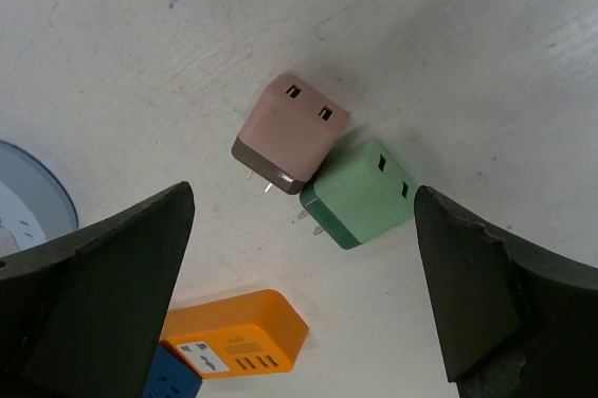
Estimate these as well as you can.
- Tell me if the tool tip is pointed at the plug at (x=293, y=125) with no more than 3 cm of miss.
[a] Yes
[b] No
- [a]
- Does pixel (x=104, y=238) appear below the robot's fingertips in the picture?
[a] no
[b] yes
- [b]
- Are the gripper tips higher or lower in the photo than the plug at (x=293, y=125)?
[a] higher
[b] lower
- [b]
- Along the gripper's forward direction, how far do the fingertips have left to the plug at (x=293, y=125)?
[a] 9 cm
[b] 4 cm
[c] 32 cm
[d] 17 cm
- [b]
